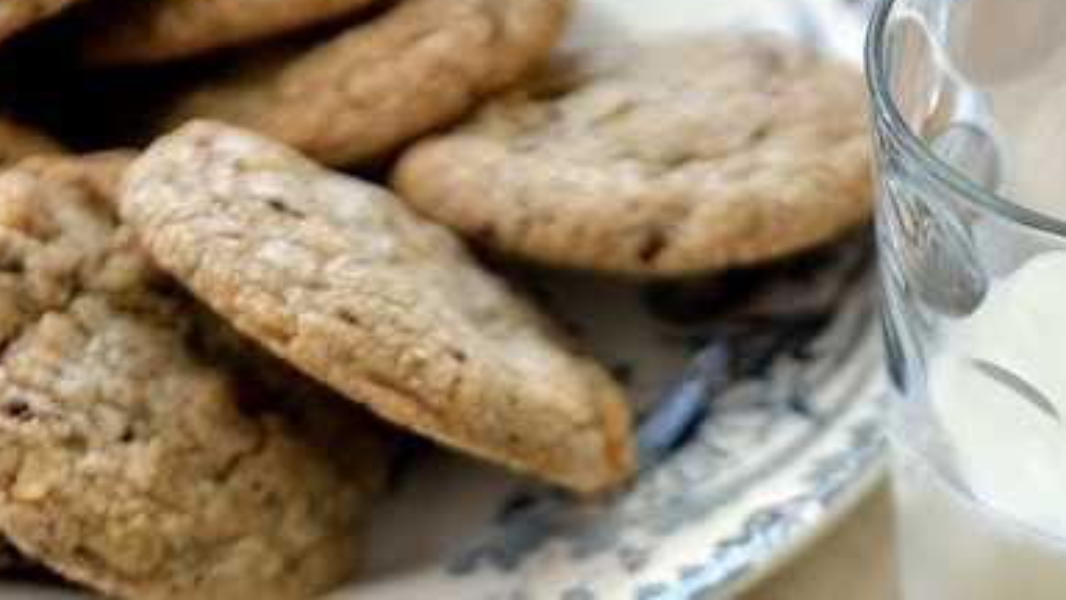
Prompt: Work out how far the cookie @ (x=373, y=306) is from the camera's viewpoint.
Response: 39.2 centimeters

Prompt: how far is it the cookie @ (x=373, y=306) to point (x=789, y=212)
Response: 6.8 centimeters

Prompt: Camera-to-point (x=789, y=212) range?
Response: 43.3 centimeters

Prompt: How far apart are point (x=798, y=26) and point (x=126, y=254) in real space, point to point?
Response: 12.4 centimeters

